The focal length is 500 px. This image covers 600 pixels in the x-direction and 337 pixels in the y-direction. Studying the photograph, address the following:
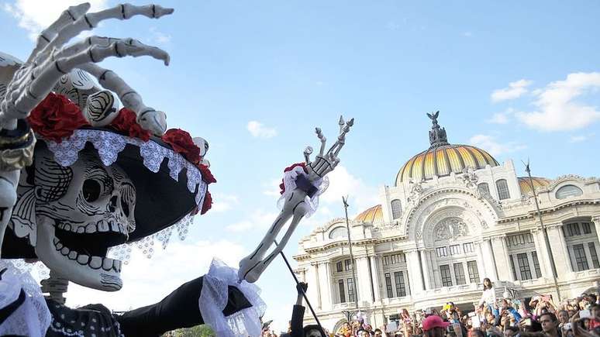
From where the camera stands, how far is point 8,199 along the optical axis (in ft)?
7.13

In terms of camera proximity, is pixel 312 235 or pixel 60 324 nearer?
pixel 60 324

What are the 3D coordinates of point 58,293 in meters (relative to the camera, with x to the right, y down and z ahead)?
(-1.68, 0.87, 3.44)

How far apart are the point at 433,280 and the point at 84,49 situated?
41414 mm

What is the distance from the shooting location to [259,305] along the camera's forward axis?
3.54m

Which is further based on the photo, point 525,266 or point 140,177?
point 525,266

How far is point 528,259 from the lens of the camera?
39031 millimetres

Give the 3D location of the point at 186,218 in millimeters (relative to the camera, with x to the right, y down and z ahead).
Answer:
(-1010, 441, 4402)

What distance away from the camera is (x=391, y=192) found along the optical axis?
46.4 metres

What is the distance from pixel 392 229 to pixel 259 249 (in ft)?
133

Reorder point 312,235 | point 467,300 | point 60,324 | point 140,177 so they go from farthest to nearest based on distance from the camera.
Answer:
point 312,235 → point 467,300 → point 140,177 → point 60,324

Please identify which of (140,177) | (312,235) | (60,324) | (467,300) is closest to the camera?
(60,324)

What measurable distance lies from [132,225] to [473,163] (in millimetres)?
46444

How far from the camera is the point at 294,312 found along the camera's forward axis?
13.0 ft

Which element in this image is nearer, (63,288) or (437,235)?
(63,288)

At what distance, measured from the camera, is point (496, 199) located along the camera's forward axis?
4256 cm

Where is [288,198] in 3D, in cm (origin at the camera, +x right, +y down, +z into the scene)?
(-8, 21, 343)

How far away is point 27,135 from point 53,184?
4.34ft

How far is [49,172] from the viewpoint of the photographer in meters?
3.45

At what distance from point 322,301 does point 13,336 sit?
1667 inches

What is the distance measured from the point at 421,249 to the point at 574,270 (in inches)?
445

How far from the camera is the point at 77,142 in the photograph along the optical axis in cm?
324

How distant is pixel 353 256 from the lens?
1695 inches
